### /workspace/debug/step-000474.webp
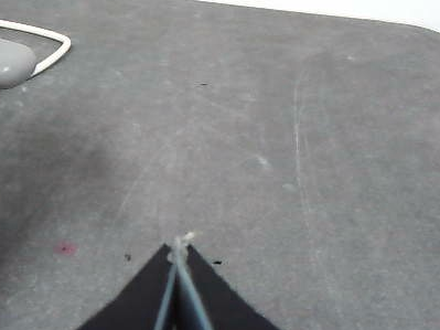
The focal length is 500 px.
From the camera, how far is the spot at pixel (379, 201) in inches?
14.6
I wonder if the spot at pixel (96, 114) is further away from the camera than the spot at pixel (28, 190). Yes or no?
yes
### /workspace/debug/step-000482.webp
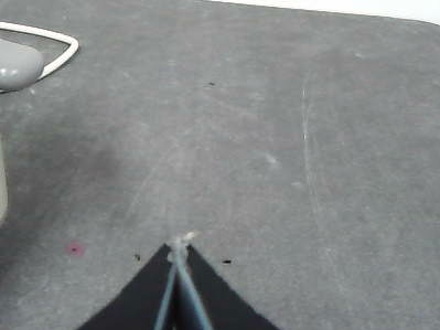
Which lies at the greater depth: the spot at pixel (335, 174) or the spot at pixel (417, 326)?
spot at pixel (335, 174)
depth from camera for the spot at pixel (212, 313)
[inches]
3.6
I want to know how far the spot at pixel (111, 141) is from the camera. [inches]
15.0
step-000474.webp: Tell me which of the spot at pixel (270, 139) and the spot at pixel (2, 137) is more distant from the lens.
spot at pixel (270, 139)
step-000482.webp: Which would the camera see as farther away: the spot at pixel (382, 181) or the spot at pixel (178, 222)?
spot at pixel (382, 181)
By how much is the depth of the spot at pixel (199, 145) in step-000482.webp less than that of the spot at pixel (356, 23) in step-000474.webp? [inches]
13.2
